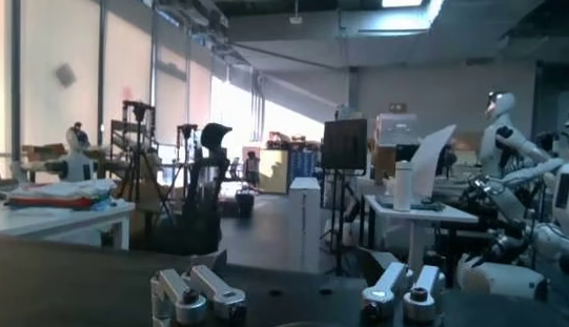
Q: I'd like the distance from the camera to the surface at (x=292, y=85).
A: Depth: 7.53 m.
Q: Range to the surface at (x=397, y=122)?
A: Looks like 6.86 m.
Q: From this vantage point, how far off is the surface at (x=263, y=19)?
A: That's 6.99 m.
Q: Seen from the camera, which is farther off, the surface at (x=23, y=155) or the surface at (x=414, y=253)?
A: The surface at (x=23, y=155) is farther.
